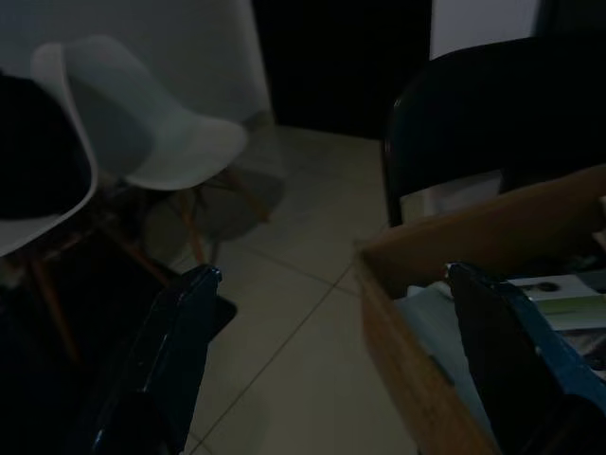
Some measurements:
Operator: i need the depth for the point at column 437, row 50
Tell me briefly.
Robot: About 635 mm.
Operator: How far is the point at column 199, row 258 away from the point at column 401, row 103? Answer in a sentence.
Robot: My estimate is 933 mm.
Operator: Estimate how far the point at column 490, row 204 lies from the point at column 426, row 373 in the physical scene. Tell me briefly.
Robot: Best guess: 254 mm.
Operator: The point at column 490, row 204 is less than 1200 mm from camera, true? Write 1 for yes and 0 for no.
Robot: 1
